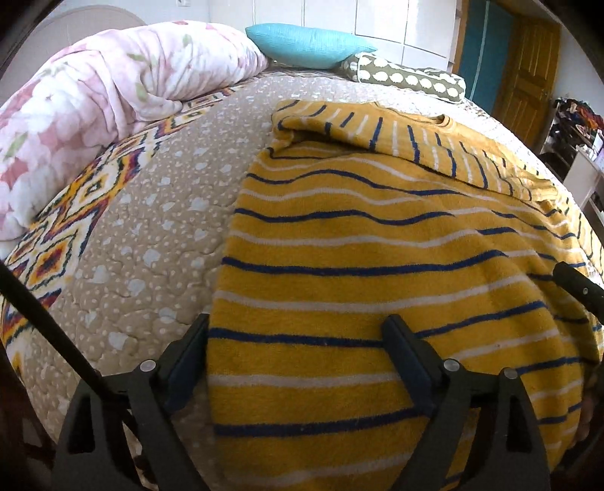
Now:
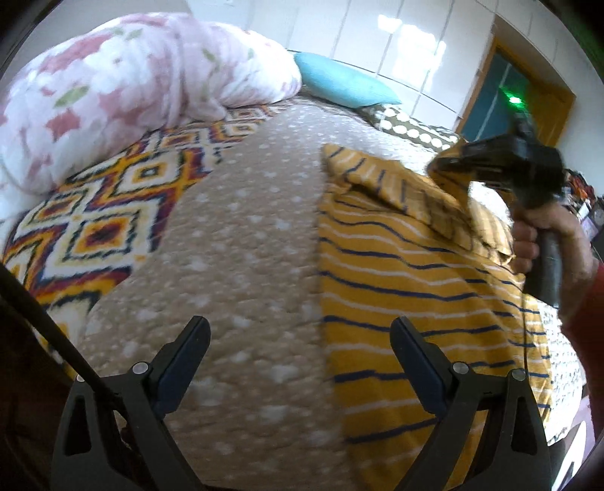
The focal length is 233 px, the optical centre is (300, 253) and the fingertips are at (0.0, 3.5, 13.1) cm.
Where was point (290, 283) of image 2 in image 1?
[188, 282]
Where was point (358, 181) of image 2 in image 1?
[298, 124]
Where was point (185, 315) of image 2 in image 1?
[77, 335]
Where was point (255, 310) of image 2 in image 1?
[140, 324]
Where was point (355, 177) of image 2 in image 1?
[293, 120]
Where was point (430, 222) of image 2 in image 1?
[415, 156]
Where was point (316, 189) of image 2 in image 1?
[254, 152]
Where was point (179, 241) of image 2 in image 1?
[91, 253]
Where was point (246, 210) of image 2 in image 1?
[163, 198]
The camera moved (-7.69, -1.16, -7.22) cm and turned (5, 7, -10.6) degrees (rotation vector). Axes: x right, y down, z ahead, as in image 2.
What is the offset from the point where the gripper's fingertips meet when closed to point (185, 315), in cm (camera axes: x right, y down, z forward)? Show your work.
Match in image 1: (77, 335)
Lens distortion: too large to triangulate
Depth ≈ 13.5 cm
Right of the camera ≈ -7.6 cm
Down from the camera ≈ 4.1 cm
From the fingertips = (right, down, depth) − fingertips = (-7.6, 4.1, 13.5) − (0.0, 3.5, 13.1) = (-7.6, 0.6, 0.4) cm
Between the fingers? no
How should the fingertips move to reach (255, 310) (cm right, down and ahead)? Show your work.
Match in image 1: (140, 324)
Lens distortion: too large to triangulate
Depth ≈ 15.9 cm
Right of the camera ≈ -3.2 cm
Down from the camera ≈ 4.0 cm
From the fingertips = (right, down, depth) − fingertips = (-3.2, 4.0, 15.9) − (0.0, 3.5, 13.1) = (-3.2, 0.5, 2.8) cm
Between the fingers? no
